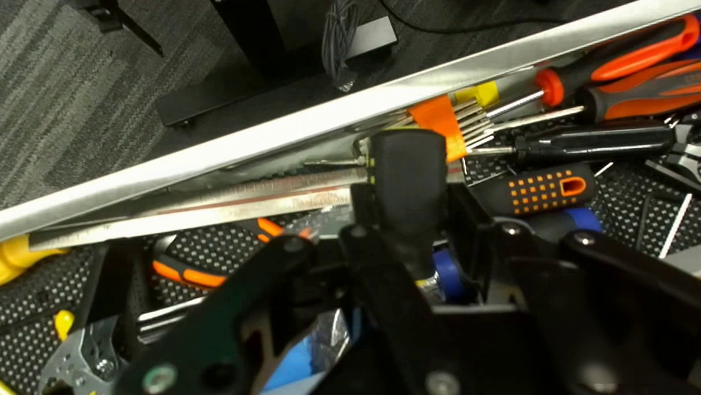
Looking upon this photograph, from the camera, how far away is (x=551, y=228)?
0.284 metres

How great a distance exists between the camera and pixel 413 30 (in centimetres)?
105.4

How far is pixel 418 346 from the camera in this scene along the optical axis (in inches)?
2.87

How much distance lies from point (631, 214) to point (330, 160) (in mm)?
242

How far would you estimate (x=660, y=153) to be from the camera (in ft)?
1.009

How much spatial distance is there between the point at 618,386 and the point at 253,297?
70mm

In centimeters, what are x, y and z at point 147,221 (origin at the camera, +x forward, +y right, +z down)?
(33.9, -16.4, 2.0)

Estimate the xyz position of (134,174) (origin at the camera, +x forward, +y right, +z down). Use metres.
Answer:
(0.304, -0.156, -0.017)

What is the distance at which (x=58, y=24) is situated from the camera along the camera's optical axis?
1.119 m

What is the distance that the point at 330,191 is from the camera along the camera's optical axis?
13.58 inches

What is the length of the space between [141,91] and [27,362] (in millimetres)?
901

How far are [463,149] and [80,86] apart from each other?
114.9 cm

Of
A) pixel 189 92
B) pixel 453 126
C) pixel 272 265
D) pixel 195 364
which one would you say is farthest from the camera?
pixel 189 92

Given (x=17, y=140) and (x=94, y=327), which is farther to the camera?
(x=17, y=140)

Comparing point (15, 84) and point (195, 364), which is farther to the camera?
point (15, 84)

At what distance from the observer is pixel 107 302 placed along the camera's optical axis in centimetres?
31.9

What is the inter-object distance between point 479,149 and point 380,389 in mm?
276

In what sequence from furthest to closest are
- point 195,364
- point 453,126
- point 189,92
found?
1. point 189,92
2. point 453,126
3. point 195,364

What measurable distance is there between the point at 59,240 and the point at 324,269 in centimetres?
31.0

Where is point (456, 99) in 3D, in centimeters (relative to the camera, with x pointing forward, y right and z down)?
(32.7, 8.3, -7.7)

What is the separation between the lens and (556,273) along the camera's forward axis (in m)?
0.094

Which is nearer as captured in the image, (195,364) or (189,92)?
(195,364)

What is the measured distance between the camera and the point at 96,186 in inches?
11.83
